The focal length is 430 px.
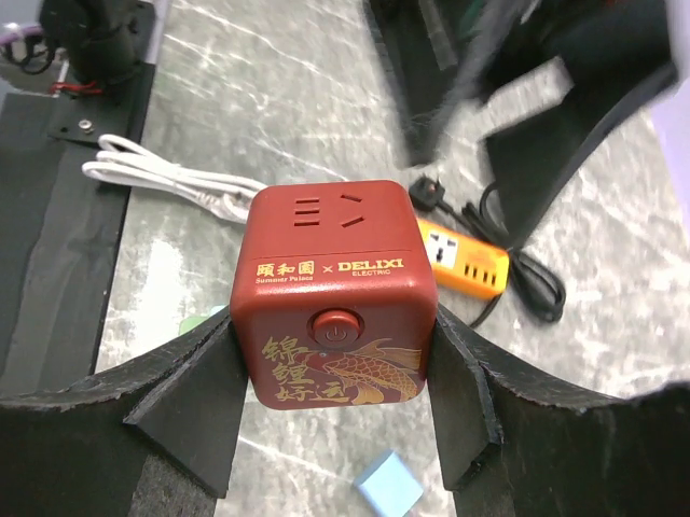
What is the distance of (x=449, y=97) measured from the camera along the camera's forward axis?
0.485 feet

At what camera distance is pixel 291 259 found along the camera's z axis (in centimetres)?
11.7

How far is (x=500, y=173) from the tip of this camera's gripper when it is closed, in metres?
0.14

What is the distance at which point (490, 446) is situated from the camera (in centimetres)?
7.3

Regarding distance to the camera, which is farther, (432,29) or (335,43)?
(335,43)

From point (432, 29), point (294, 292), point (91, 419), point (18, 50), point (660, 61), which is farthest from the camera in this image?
point (18, 50)

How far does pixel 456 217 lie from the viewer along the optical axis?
476 millimetres

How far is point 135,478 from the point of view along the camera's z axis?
0.07 m

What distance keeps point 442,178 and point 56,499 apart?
0.50 meters

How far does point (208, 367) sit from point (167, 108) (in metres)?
0.44

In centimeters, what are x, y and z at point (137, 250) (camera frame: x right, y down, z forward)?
(-20.5, -0.5, 40.1)

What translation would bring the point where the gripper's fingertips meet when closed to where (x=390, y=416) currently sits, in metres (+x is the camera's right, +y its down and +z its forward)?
(0.041, 0.134, 0.253)

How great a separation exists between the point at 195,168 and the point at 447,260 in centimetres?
28.1

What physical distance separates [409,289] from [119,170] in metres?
0.38

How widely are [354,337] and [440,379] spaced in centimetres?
2.6

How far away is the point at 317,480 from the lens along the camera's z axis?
1.208 feet

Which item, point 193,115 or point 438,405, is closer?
point 438,405

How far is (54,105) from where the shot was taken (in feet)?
1.40

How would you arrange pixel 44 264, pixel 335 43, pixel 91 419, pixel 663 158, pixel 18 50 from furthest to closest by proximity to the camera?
pixel 663 158 > pixel 335 43 > pixel 18 50 > pixel 44 264 > pixel 91 419

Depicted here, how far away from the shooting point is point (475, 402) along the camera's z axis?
3.17 inches

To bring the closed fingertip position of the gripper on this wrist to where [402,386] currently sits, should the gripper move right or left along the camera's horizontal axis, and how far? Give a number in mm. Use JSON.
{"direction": "right", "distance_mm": 21}

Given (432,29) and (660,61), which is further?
(660,61)

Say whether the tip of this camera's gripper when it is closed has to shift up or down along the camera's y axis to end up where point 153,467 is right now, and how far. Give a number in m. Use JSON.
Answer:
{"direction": "down", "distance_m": 0.020}

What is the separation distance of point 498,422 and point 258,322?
6.5 centimetres

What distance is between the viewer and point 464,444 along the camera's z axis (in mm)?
90

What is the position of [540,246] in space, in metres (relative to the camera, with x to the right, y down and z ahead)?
(0.228, -0.012, 0.513)

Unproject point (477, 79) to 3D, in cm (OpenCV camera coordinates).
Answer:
(4.3, -6.2, 14.8)
